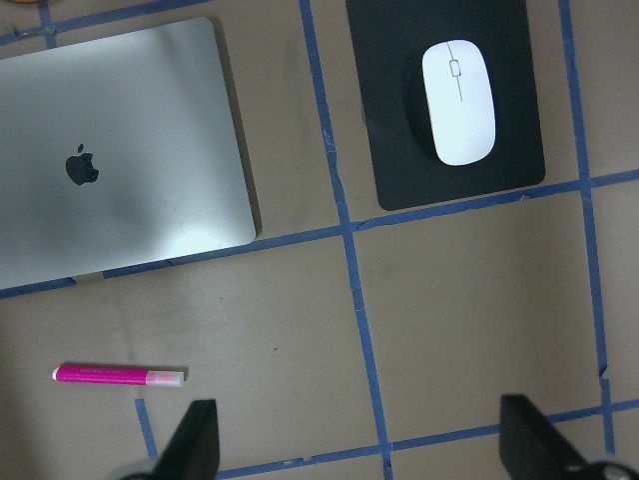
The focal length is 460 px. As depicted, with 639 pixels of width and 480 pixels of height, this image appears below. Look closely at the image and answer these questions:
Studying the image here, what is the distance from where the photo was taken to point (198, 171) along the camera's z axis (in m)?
0.45

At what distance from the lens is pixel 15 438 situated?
498 millimetres

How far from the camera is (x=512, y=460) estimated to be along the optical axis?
0.14 meters

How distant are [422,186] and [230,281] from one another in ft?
0.70

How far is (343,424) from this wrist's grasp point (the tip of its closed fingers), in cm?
36.1

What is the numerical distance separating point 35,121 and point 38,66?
51 mm

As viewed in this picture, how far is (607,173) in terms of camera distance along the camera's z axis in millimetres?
452

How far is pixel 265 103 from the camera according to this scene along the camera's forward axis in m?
0.44

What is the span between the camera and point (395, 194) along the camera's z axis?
456 millimetres

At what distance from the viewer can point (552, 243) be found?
0.46 m

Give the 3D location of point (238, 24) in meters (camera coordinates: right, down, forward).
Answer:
(-0.078, -0.200, 0.432)

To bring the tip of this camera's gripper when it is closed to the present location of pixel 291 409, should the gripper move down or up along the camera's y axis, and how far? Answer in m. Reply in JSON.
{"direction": "down", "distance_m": 0.121}

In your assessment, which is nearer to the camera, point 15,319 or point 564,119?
point 564,119

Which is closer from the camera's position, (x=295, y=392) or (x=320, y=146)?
(x=320, y=146)

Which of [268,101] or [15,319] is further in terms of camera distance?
[15,319]

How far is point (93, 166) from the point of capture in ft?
1.46

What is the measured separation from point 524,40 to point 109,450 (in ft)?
1.94

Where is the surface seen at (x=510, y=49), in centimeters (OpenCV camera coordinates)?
(17.8, -17.9, 43.5)

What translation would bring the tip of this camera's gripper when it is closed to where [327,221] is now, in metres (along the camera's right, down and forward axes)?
(-0.005, -0.076, 0.300)

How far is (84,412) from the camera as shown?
49.2 cm

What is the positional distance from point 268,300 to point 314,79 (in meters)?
0.22

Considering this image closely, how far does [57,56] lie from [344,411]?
0.45 m

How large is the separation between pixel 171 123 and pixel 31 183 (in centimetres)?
14.8

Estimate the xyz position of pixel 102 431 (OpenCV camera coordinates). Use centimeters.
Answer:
(-23.5, 20.5, 49.6)

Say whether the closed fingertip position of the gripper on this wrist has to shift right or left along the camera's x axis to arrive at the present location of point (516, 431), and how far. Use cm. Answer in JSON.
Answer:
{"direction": "right", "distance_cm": 4.4}
